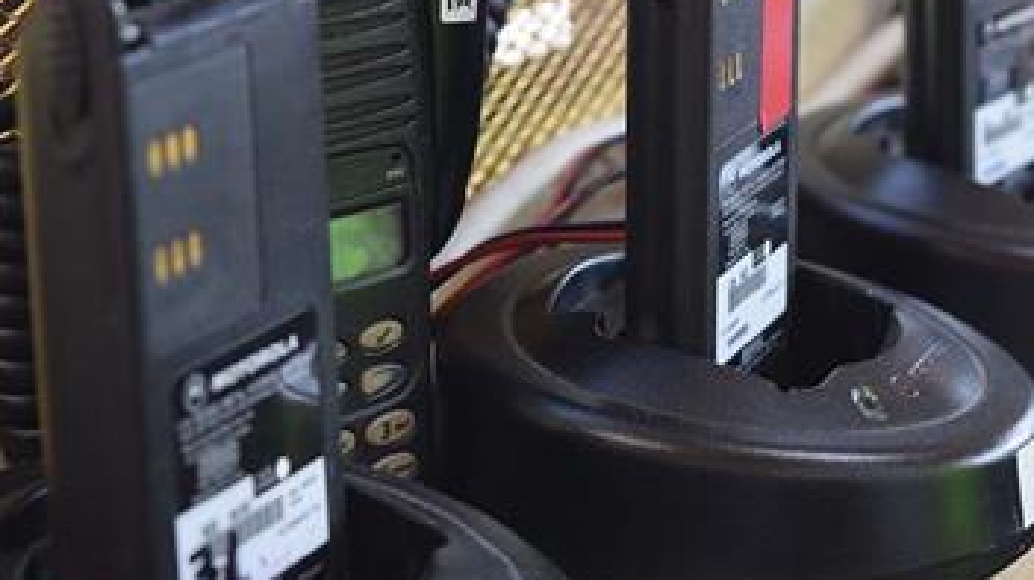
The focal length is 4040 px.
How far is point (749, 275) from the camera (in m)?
0.826
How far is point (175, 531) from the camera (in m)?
0.694
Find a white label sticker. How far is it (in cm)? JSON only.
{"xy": [248, 540], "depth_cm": 71.0}
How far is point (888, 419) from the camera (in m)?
0.802
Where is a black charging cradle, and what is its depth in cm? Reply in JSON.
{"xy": [740, 451], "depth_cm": 77.8}
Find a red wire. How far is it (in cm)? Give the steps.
Pixel: (519, 248)
Edge pixels: (443, 281), (620, 225)
Size in pixels = √((620 - 443)² + (281 - 225)²) = 186 px
Real size ≈ 4.1 cm
Depth = focal length × real size / size in pixels = 4040 × 4.1 / 186 = 89.1 cm
